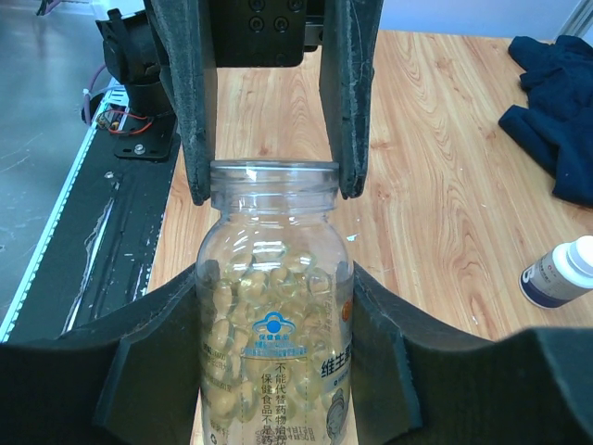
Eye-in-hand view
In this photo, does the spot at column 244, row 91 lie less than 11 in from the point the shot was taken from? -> No
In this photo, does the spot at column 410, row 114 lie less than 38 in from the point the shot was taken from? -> Yes
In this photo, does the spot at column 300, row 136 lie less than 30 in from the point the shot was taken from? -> Yes
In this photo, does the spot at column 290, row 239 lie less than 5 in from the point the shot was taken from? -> Yes
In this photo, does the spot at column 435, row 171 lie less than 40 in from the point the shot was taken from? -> Yes
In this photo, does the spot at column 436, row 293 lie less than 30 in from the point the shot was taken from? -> Yes
